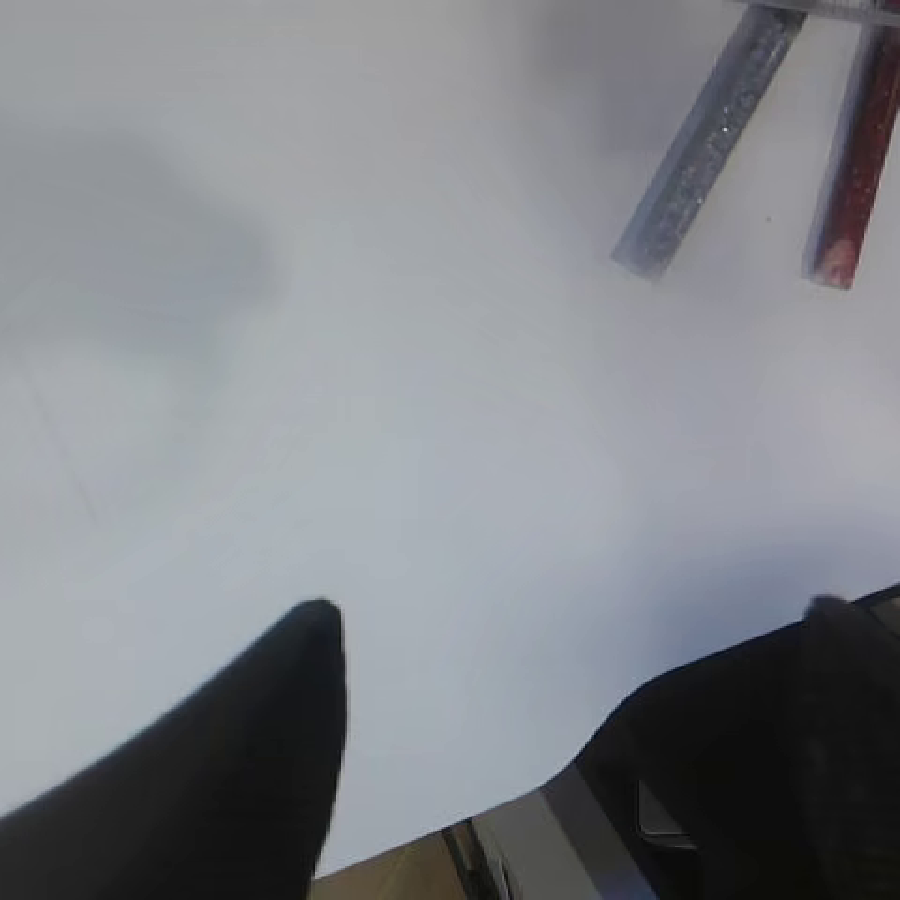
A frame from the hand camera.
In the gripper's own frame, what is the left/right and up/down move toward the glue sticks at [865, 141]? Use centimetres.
right by 10.6, up by 4.6
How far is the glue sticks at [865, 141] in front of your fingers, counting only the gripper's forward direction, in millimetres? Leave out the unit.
243
